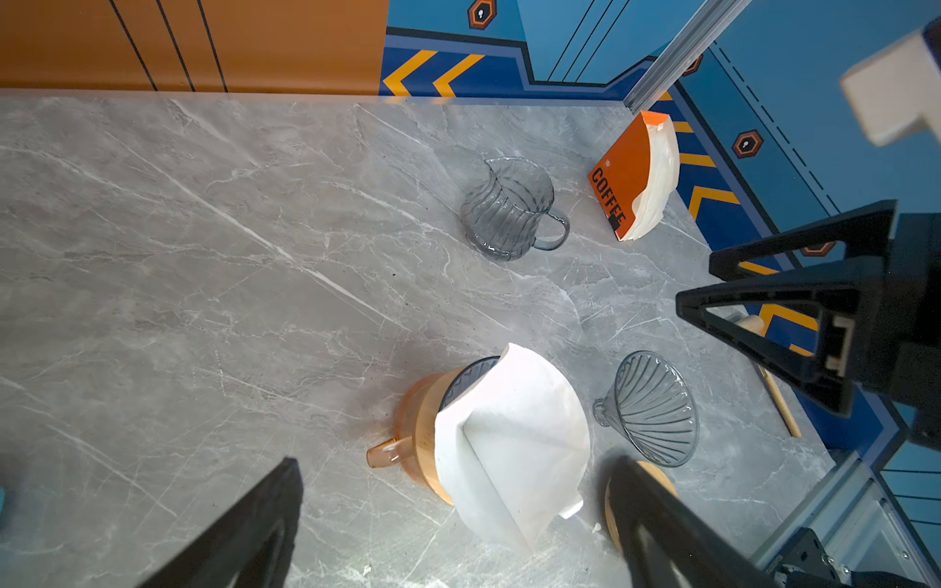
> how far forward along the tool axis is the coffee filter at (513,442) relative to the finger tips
About 10.9 cm
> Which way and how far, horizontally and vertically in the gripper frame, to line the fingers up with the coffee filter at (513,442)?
Right 4.3 cm; down 11.8 cm
